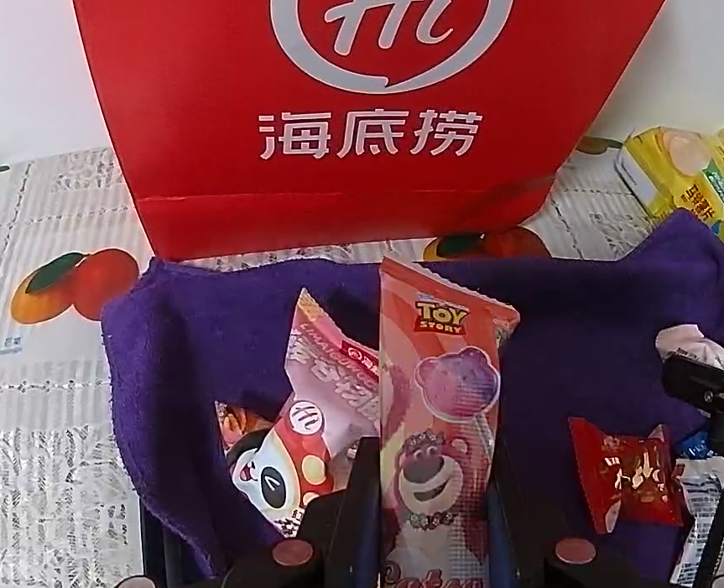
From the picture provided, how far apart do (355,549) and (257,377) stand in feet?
0.528

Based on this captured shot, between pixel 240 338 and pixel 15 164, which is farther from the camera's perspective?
pixel 15 164

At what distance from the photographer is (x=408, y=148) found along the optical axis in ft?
0.738

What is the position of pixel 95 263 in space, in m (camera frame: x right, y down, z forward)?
(-0.156, -0.019, 0.272)

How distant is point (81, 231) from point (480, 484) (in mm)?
284

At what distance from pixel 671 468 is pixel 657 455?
17mm

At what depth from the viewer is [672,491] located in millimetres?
202

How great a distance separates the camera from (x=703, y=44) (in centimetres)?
30.7

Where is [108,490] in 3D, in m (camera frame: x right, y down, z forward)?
(-0.117, 0.085, 0.200)

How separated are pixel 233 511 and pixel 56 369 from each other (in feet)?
0.400

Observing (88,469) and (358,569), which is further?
(88,469)

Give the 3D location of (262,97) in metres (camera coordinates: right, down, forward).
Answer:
(-0.040, -0.077, 0.189)

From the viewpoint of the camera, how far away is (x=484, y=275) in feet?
0.806

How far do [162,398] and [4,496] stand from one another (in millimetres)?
106

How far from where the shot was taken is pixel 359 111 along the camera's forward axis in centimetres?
20.2

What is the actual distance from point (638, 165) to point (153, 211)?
324 millimetres

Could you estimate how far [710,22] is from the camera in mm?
289

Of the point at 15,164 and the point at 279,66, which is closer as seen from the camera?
the point at 279,66

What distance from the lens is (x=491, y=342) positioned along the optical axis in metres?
0.113

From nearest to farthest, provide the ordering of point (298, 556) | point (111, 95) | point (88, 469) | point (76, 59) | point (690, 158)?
point (298, 556) < point (111, 95) < point (88, 469) < point (76, 59) < point (690, 158)

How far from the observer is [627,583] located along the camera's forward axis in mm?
59

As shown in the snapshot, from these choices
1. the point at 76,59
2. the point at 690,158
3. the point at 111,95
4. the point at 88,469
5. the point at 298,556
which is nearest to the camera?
the point at 298,556

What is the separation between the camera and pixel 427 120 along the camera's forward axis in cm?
21.1
